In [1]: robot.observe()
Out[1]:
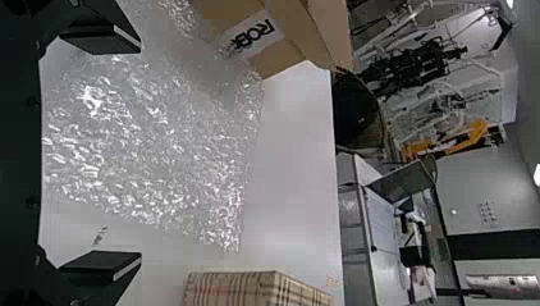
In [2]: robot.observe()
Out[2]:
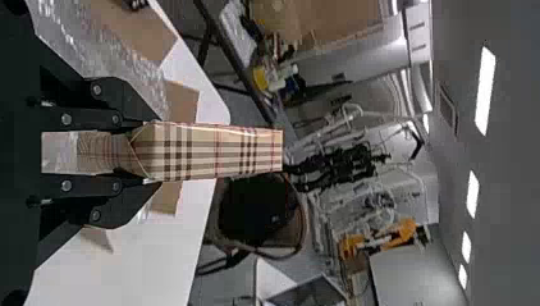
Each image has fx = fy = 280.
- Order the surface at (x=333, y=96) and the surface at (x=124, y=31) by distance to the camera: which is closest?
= surface at (x=124, y=31)
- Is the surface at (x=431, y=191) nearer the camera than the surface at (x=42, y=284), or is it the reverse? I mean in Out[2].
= surface at (x=42, y=284)
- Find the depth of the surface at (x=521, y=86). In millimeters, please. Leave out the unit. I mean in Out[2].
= 2801
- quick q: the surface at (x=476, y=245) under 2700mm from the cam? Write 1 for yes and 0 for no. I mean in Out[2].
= 0
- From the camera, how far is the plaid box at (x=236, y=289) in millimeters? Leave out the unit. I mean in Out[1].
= 223
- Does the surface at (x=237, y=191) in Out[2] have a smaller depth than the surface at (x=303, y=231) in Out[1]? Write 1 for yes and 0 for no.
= 0
